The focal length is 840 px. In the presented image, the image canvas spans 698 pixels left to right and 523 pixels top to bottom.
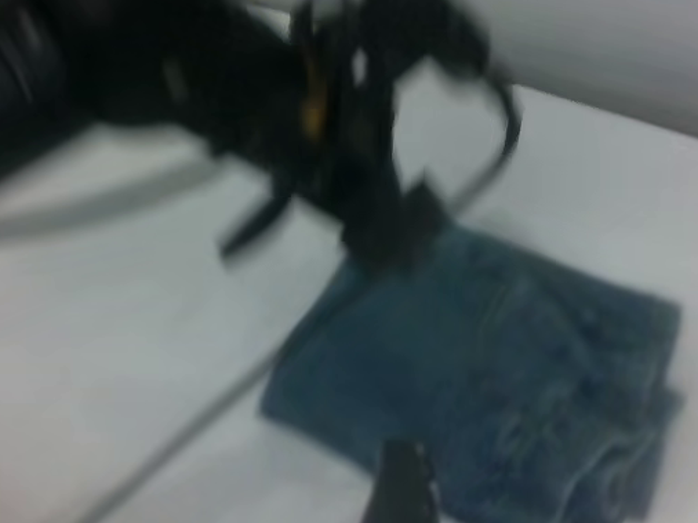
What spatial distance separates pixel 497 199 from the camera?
27.62 inches

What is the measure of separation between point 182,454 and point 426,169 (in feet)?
1.026

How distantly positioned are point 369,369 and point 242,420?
0.359ft

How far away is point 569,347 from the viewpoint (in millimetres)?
617

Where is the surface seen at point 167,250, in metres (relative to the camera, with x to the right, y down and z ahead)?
(-0.163, -0.010, 0.752)

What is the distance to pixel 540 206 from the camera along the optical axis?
688mm

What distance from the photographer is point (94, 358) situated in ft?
2.360

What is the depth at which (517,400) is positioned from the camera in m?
0.609

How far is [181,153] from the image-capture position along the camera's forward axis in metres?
0.798

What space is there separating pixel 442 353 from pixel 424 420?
0.173 ft

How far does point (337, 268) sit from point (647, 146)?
0.269 meters

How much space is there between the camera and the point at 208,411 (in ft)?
2.201

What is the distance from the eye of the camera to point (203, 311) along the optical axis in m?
0.715

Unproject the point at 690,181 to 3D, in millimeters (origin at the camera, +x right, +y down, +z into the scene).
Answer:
(265, -62, 665)

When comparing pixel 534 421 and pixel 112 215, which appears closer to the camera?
pixel 534 421

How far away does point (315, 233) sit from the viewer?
2.368 ft

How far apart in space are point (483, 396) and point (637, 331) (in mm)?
123

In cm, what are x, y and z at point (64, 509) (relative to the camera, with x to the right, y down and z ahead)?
(-22.5, 19.6, 65.9)

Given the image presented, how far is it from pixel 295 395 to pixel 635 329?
10.17 inches

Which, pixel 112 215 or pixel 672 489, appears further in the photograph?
pixel 112 215
